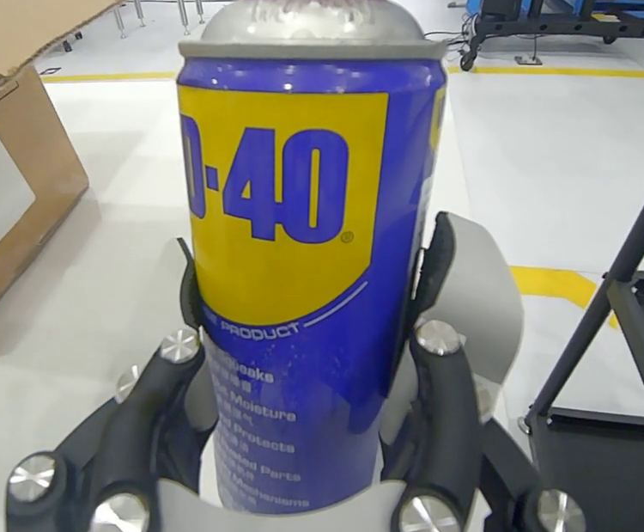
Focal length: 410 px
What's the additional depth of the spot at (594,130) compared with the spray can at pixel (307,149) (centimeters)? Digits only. 152.1
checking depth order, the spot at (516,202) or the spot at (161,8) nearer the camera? spot at (516,202)
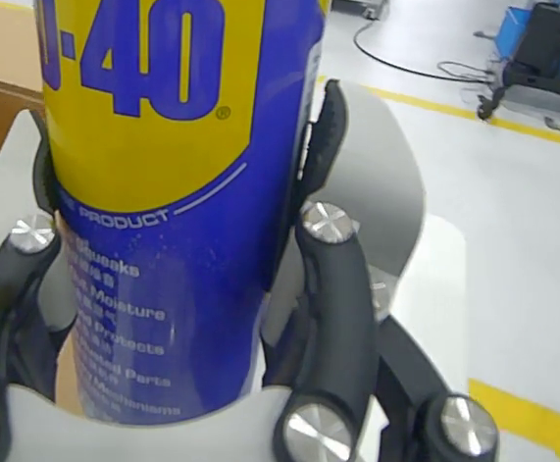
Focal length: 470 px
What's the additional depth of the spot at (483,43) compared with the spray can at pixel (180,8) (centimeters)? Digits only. 295.7
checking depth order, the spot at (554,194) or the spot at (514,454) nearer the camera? spot at (514,454)
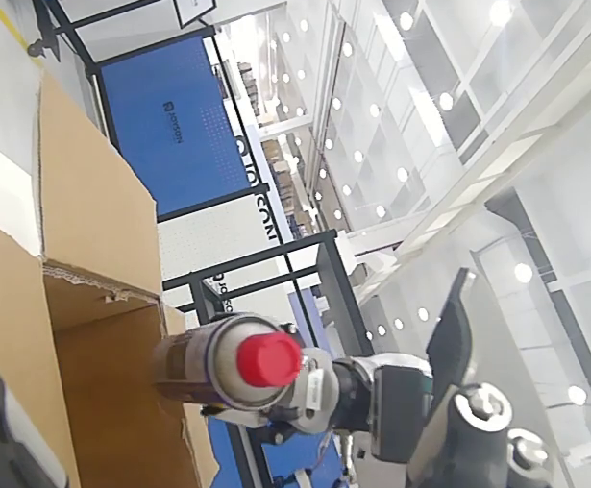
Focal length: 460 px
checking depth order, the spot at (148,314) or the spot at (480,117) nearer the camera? spot at (148,314)
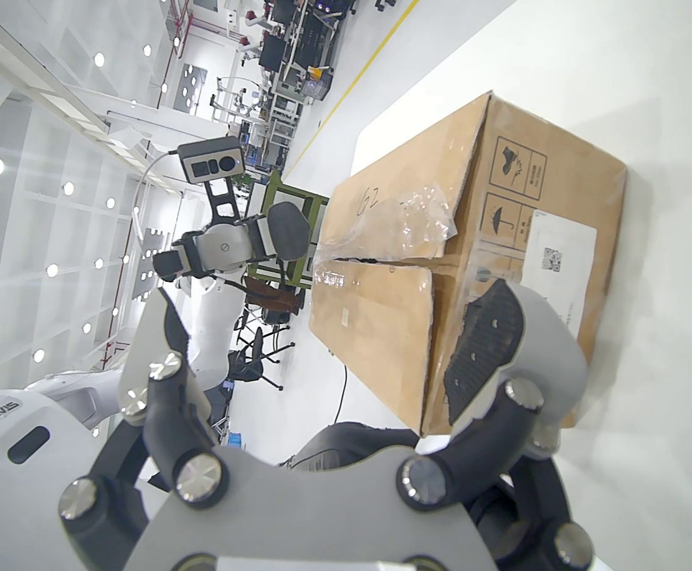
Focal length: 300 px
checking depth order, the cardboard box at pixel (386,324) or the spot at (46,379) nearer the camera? cardboard box at pixel (386,324)
